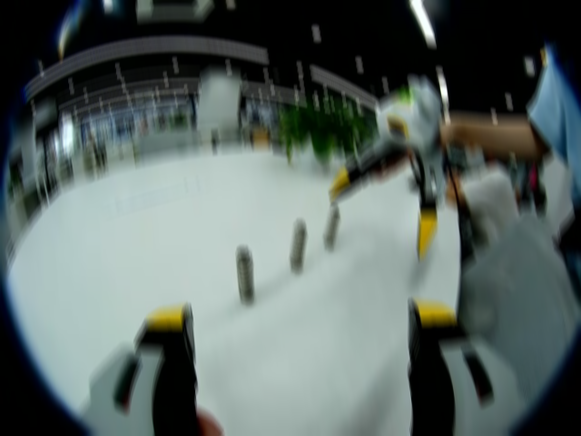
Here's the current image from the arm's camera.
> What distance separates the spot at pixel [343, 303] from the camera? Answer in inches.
7.7 in
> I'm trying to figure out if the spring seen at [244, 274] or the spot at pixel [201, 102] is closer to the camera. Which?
The spring seen at [244, 274]
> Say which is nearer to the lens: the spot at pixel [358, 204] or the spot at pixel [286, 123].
The spot at pixel [358, 204]
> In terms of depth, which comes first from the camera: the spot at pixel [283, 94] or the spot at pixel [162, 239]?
The spot at pixel [162, 239]
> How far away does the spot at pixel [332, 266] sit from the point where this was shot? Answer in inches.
9.9 in
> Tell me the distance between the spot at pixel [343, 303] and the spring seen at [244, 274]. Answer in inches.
4.4 in
